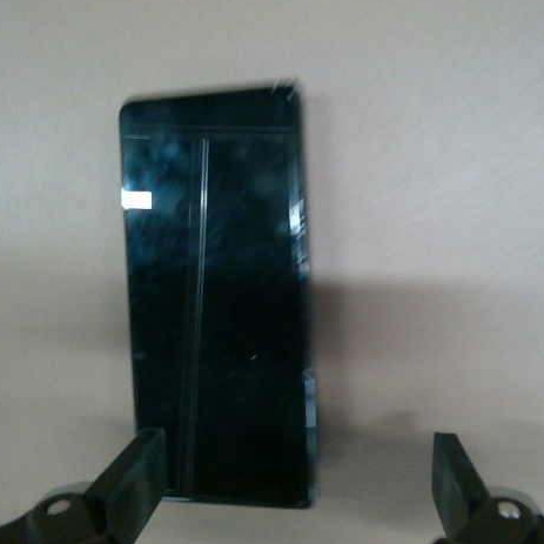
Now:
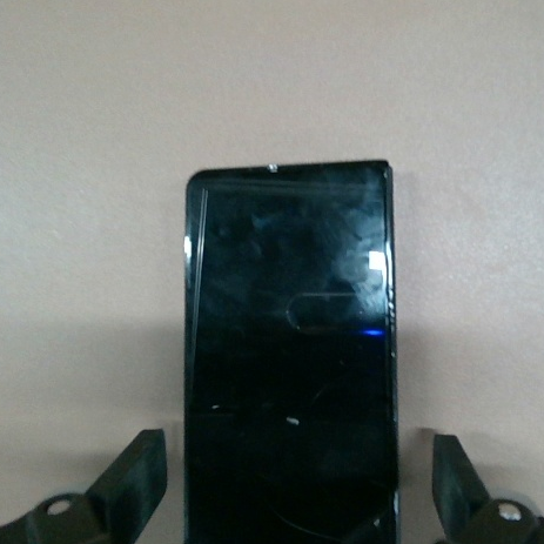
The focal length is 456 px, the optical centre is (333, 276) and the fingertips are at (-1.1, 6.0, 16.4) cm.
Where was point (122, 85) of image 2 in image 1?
[59, 13]
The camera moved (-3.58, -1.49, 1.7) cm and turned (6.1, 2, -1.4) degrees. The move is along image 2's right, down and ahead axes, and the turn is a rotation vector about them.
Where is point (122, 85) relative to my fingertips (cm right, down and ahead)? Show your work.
In image 1: (59, 13)
Lens distortion: small
Without the rotation = (59, 13) rotated by (-6.1, -2, 1.4) degrees = (58, 63)
Disparity in x = 58 - 122 = -64 px
Pixels from centre = 58 - 333 = -275 px
Depth = (focal length × move right - pixels from centre × move ahead) / disparity = (456 × (-3.58) - (-275) × 1.7) / (-64) = (-1632.48 - (-467.5)) / (-64) = -1164.98 / (-64) = 18.2 cm
Right of the camera = (x - centre x) × depth / focal length = (122 - 333) × 18.2 / 456 = -8.4 cm
Down from the camera = (y - centre y) × depth / focal length = (85 - 276) × 18.2 / 456 = -7.6 cm
From the fingertips = (right, down, depth) - fingertips = (-8.4, -7.6, 18.2) - (-1.1, 6.0, 16.4) = (-7.3, -13.6, 1.8) cm
Is that point where the fingertips would close? no
